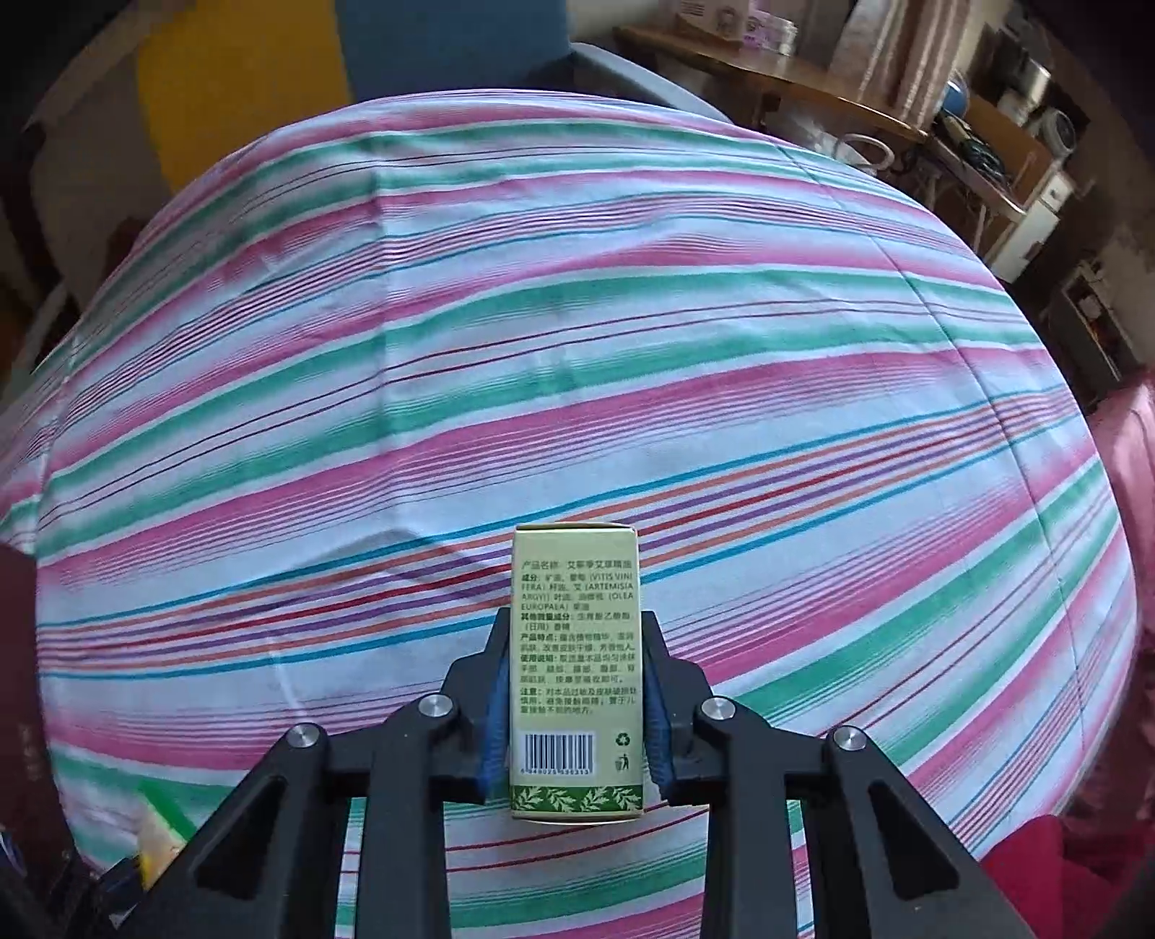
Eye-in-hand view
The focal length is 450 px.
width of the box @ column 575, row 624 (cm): 3
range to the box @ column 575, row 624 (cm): 10
